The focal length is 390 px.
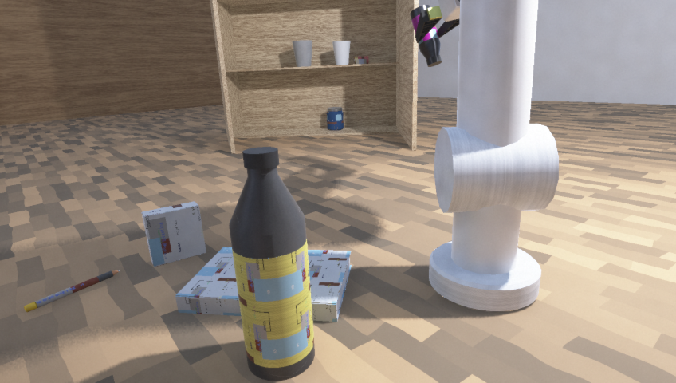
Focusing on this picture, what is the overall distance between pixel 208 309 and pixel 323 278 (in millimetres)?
143

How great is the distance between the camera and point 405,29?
54.86 inches

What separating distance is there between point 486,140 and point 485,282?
162mm

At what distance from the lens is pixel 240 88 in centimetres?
186.0

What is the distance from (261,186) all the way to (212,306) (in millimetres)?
217

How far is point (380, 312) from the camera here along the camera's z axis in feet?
1.52

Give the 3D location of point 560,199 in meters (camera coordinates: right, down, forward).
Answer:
(0.458, 0.016, 0.809)

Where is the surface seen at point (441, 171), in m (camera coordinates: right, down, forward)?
(0.126, -0.025, 0.479)

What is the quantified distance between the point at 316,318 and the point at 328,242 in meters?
0.21

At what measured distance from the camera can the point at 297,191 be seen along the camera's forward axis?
0.94 meters

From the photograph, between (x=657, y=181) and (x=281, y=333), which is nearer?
(x=281, y=333)

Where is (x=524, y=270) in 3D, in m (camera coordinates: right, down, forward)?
(0.225, 0.094, 0.473)

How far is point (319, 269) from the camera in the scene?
521 millimetres

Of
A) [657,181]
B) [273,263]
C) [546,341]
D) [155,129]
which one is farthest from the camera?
[155,129]

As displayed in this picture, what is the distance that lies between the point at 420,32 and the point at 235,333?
0.62 m

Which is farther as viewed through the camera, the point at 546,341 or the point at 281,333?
the point at 546,341

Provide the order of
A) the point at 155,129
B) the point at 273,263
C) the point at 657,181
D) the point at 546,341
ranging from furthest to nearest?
the point at 155,129
the point at 657,181
the point at 546,341
the point at 273,263

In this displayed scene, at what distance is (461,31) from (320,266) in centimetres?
33.3

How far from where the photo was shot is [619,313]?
441 mm

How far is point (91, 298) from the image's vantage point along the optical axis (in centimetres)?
52.1

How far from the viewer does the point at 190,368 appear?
1.274 ft

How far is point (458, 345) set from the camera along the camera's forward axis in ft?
1.32

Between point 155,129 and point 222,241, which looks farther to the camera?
point 155,129
